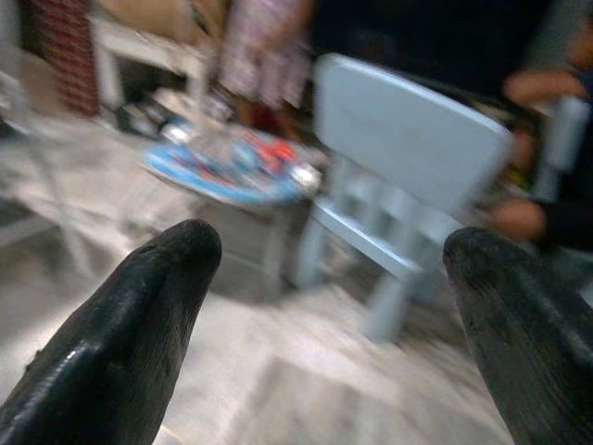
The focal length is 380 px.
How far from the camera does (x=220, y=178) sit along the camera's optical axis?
3.744 feet

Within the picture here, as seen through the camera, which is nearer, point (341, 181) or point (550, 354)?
point (550, 354)

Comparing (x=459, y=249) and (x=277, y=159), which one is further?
(x=277, y=159)

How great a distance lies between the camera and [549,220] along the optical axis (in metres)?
0.907

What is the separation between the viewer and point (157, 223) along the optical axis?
119.6 centimetres

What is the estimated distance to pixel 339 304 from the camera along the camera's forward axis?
1079 mm

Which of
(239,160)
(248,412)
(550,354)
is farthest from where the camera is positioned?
(239,160)

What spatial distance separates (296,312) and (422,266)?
14.41 inches

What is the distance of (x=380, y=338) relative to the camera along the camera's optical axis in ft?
3.186

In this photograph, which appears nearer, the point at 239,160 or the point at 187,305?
the point at 187,305

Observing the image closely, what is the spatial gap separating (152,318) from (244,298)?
0.994 meters

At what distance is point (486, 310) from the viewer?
7.9cm

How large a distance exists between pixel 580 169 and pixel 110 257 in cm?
127.3

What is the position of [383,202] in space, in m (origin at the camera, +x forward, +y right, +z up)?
(0.807, 0.188, 0.033)

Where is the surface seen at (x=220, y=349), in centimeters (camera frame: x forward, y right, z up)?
(90.3, -18.1, -31.9)

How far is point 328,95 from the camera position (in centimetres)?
77.4

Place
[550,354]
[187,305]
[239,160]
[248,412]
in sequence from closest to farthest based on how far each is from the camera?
[550,354] < [187,305] < [248,412] < [239,160]

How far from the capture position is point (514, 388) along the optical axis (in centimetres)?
7.0

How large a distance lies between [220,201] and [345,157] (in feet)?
0.959

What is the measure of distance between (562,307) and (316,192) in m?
0.999

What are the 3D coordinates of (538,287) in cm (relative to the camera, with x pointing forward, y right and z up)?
(6.8, 4.4, -1.3)

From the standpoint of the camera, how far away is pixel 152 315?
6.6 cm

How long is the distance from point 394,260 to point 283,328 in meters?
0.353
